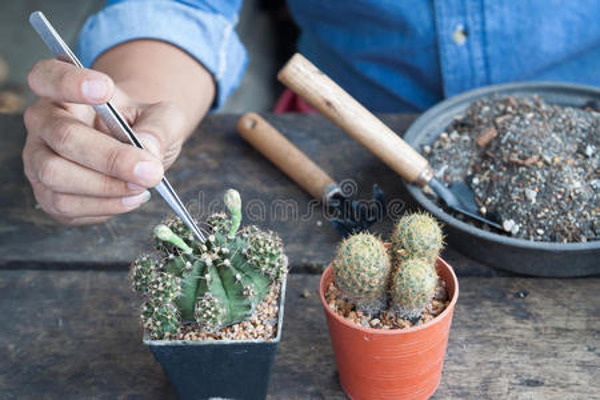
Looking at this picture, how long is the metal tweezers at pixel (110, 115) in inches? Leave out the unit.
Answer: 6
I'm about to grab the small cluster cactus at pixel (207, 274). How wide is it in inches? Leave out the unit.
Answer: 3
In terms of distance to the camera, which is greater: the garden trowel at pixel (374, 134) or the metal tweezers at pixel (110, 115)?
Answer: garden trowel
